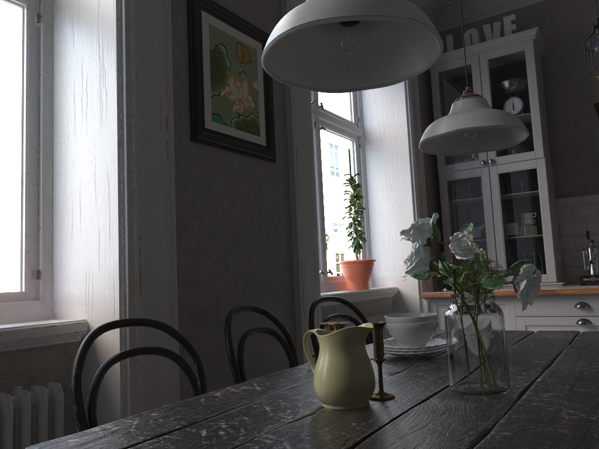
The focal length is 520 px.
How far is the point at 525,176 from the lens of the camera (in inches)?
151

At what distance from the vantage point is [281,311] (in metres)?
2.33

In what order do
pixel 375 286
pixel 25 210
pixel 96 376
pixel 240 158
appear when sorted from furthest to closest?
pixel 375 286 > pixel 240 158 > pixel 25 210 > pixel 96 376

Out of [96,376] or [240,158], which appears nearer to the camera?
[96,376]

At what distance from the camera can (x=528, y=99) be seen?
12.6 feet

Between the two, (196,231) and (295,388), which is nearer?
(295,388)

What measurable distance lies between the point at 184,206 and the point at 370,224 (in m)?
2.26

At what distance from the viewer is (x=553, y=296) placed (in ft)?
10.7

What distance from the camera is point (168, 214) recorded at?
70.6 inches

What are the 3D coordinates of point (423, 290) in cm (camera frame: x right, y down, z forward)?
(73, 48, 376)

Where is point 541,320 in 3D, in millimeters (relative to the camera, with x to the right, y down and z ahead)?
(1393, 607, 3287)

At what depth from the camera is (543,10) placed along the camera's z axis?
4207 millimetres

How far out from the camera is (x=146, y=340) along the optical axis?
5.47 feet

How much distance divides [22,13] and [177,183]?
2.77ft

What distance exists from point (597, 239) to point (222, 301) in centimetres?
307

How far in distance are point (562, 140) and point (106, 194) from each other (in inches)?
140

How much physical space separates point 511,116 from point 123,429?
1445 millimetres

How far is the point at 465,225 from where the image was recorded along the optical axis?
4.05 meters

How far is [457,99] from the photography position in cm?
184

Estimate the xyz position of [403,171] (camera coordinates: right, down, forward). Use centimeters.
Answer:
(61, -39, 386)

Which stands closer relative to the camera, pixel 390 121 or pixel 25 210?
pixel 25 210

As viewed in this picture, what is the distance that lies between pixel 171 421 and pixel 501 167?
3.41 metres

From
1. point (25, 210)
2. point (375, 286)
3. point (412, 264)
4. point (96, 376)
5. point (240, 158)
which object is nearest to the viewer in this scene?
point (412, 264)
